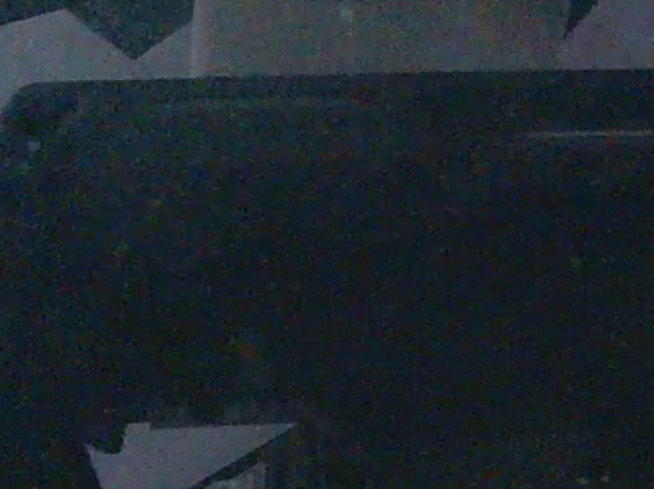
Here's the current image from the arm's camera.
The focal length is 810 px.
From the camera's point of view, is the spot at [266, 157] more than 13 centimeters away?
no
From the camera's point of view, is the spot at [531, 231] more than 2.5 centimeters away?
yes
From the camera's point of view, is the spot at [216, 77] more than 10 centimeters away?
no
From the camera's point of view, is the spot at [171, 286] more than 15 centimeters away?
no
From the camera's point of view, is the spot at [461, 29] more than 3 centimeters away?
yes
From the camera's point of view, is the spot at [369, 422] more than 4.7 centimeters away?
yes
